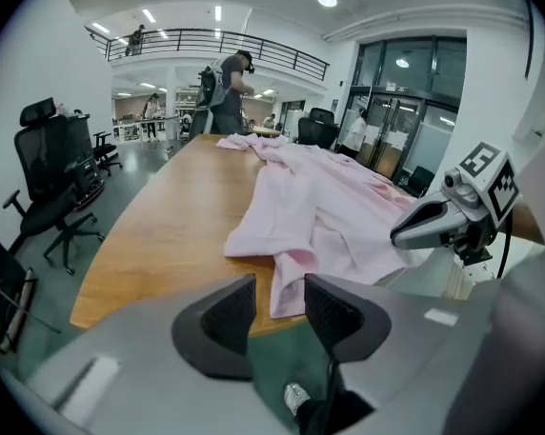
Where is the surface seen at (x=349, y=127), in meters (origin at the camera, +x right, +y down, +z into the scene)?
(2.587, -3.027, 3.924)

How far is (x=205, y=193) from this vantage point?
0.248 m

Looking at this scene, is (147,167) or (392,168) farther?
(392,168)

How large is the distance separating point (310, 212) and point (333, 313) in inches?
7.00

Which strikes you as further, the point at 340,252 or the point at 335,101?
the point at 335,101

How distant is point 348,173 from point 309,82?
5.795 m

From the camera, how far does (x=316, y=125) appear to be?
145.7 centimetres

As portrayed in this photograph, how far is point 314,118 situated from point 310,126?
0.109 m

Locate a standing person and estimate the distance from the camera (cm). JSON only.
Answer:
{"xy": [231, 94], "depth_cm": 106.9}

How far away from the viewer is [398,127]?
247.7 cm

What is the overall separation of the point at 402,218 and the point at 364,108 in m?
5.290

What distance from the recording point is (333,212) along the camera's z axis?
0.254m

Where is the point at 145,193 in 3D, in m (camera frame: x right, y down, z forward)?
(-0.233, -0.039, 0.212)

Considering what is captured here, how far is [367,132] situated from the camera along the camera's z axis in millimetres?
3365

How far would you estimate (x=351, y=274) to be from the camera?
16.0 cm

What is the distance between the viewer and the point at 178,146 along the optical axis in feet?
10.905

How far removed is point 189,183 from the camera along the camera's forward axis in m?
0.268

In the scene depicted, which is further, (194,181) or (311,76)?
(311,76)

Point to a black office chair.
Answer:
[56,170]
